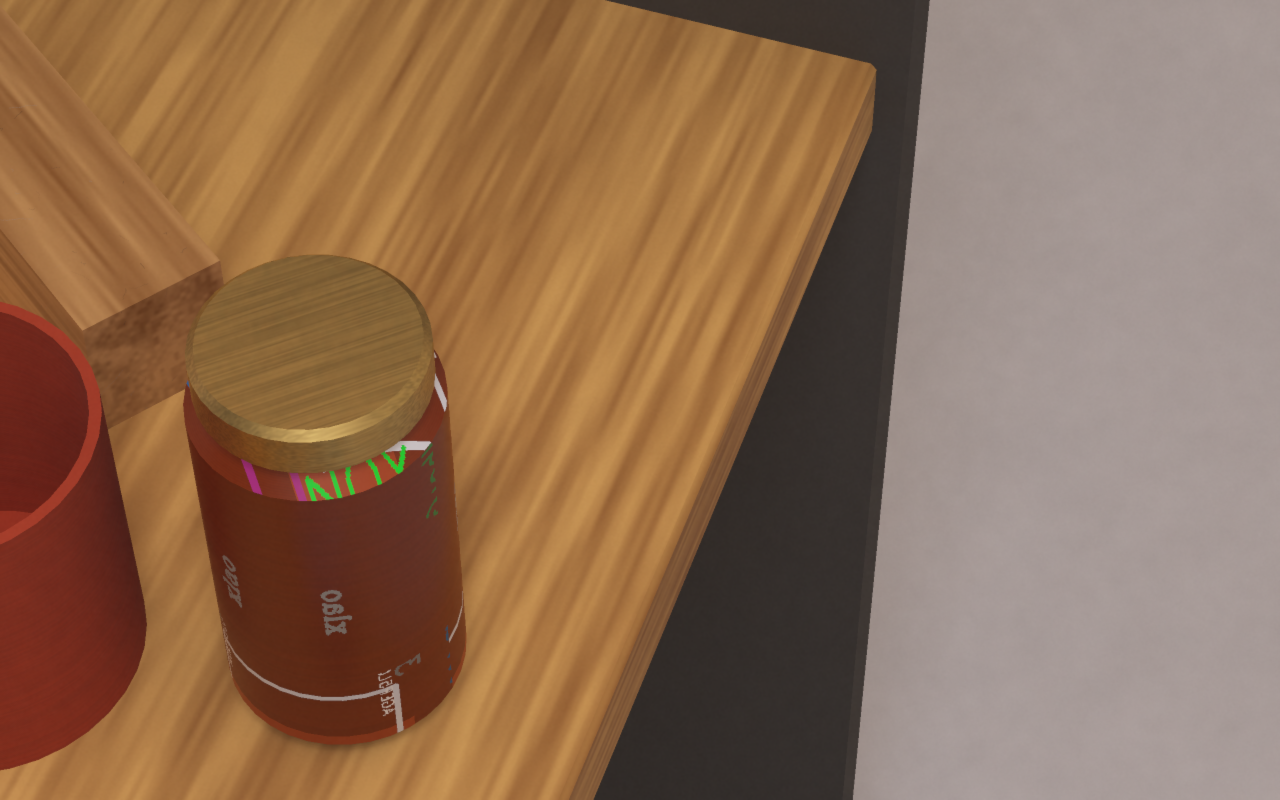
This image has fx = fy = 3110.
the jar at pixel x=327, y=496 depth - 70 centimeters
pixel x=82, y=603 depth estimate - 75 centimeters
camera-to-pixel x=320, y=330 distance - 71 centimeters
estimated depth of pixel x=54, y=430 - 79 centimeters
